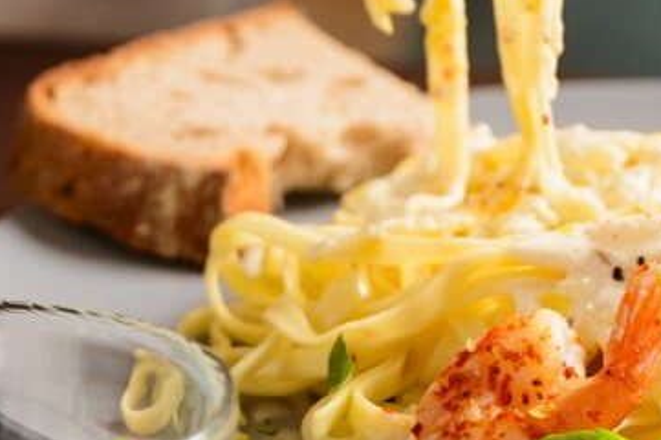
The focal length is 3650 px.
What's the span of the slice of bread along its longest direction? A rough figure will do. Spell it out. eleven centimetres
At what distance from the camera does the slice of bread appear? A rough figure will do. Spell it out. ninety-four centimetres
